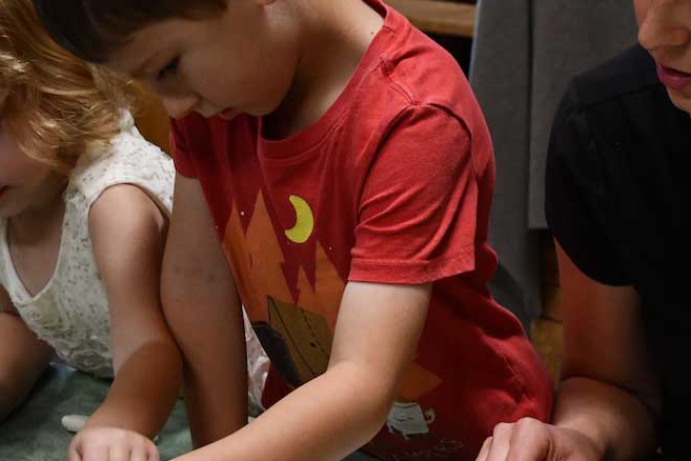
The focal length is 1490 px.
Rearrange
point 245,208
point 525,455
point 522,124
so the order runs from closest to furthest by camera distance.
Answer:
1. point 525,455
2. point 245,208
3. point 522,124

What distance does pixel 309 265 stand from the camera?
1.36 metres

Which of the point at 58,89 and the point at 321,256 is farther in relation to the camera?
the point at 58,89

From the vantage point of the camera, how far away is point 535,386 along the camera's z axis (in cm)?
147

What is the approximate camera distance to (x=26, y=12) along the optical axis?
170cm

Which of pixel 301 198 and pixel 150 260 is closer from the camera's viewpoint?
pixel 301 198

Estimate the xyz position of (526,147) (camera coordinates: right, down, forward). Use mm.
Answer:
(286, -131, 2346)

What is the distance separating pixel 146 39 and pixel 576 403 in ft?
1.75

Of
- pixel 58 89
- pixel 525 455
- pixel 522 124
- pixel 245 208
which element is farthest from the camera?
pixel 522 124

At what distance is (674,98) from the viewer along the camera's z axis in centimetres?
122

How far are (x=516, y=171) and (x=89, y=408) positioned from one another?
101cm

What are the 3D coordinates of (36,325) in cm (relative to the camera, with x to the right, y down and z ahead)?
(-34, 11, 172)

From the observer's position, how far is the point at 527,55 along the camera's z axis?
2332mm

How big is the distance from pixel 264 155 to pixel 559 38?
105 cm

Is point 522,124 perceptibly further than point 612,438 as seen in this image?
Yes

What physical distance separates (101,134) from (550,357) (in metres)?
1.13

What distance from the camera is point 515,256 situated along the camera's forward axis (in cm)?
240

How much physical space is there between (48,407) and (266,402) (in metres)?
0.23

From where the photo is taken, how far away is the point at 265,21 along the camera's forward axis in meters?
1.22

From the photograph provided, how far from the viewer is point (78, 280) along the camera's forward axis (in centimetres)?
174

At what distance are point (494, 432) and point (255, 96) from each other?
1.12 feet

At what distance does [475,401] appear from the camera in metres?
1.43

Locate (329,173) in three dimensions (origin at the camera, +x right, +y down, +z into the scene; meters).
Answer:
(-0.01, -0.05, 1.29)
